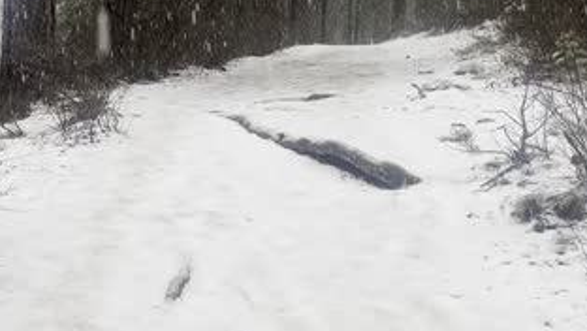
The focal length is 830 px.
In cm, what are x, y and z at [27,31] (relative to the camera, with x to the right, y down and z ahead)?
(-314, -159, 964)

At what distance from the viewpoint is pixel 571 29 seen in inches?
351

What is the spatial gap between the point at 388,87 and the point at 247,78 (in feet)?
9.09

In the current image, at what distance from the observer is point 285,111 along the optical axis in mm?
8407

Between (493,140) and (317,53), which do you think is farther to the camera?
(317,53)

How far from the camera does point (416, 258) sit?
185 inches

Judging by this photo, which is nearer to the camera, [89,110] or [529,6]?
[89,110]

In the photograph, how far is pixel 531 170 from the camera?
5.65m

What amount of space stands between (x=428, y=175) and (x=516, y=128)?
3.53 ft

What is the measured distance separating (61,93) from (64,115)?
0.37m

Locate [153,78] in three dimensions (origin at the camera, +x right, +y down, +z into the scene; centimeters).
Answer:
(-195, -122, 1151)

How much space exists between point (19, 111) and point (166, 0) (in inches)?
211

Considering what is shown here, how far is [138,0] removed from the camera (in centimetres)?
1274

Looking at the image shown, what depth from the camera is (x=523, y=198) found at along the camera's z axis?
16.7ft

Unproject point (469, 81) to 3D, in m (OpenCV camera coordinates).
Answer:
(1.86, -0.89, 9.12)

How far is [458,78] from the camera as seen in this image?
31.0ft

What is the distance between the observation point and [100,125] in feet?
24.4

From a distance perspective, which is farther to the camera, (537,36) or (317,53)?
(317,53)

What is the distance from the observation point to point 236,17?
15.4m

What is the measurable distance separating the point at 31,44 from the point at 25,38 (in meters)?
0.16

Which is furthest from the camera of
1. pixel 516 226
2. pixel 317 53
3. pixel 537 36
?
pixel 317 53

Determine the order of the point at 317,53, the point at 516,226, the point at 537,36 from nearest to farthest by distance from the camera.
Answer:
the point at 516,226 → the point at 537,36 → the point at 317,53

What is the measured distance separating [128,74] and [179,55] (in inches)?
54.2
